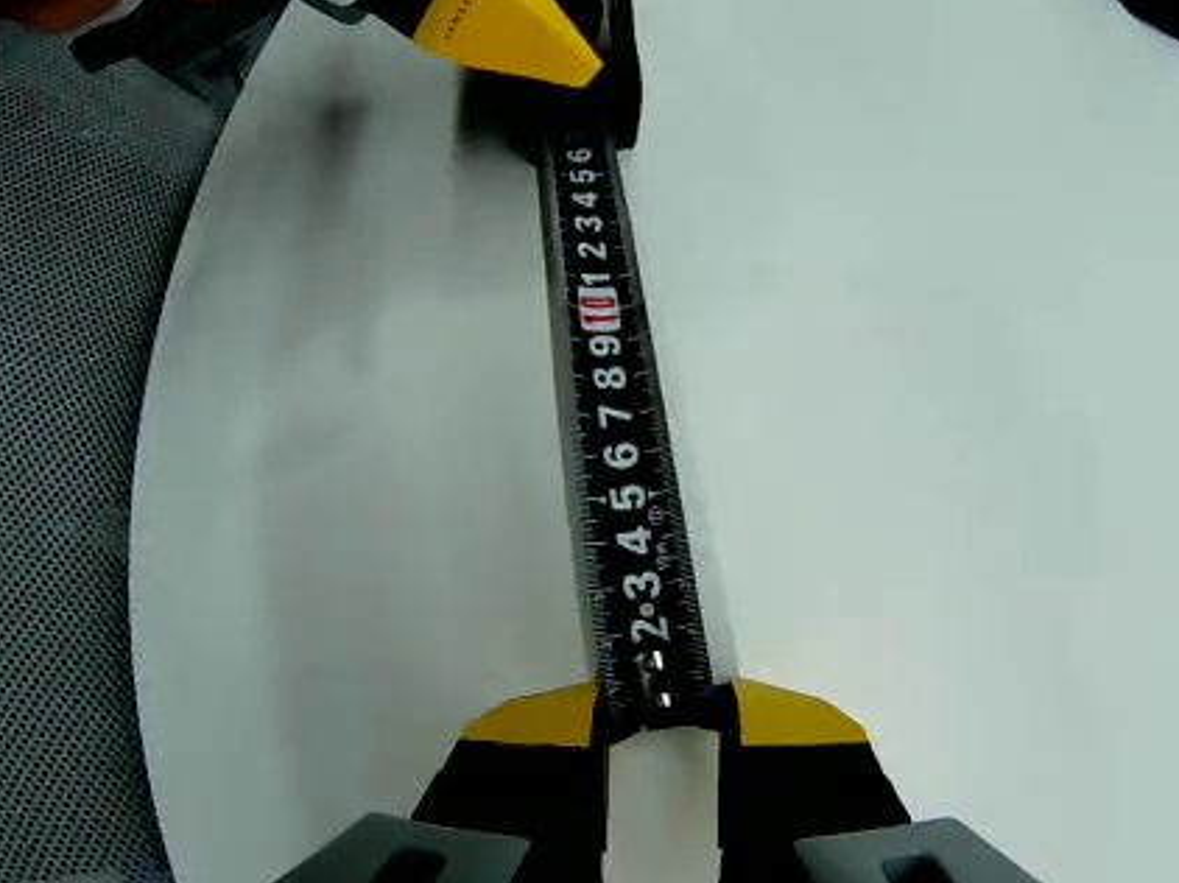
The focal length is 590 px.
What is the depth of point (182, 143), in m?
0.22
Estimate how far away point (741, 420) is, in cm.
14.9
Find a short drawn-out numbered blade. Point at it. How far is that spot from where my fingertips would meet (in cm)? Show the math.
Where the fingertips would meet: at (683, 661), depth ~ 12.5 cm
Short drawn-out numbered blade: at (638, 574), depth ~ 11.5 cm
Ahead = object depth - fingertip depth = 11.5 - 12.5 = -1.0 cm
Right of the fingertips ~ -0.9 cm
Down from the fingertips ~ -2.5 cm
Straight-line distance = sqrt(ahead**2 + right**2 + down**2) = sqrt((-1.0)**2 + (-0.9)**2 + (-2.5)**2) = 2.8 cm
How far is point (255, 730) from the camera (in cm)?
11.9
